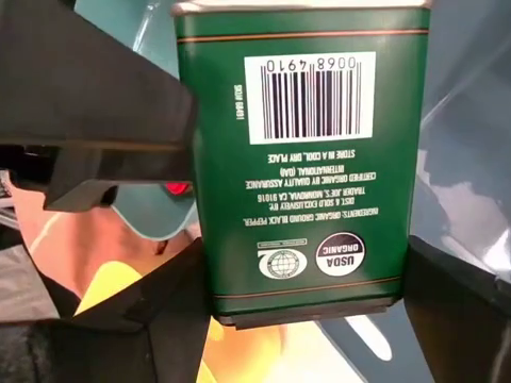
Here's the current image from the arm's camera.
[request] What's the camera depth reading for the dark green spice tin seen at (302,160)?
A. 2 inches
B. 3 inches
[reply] B
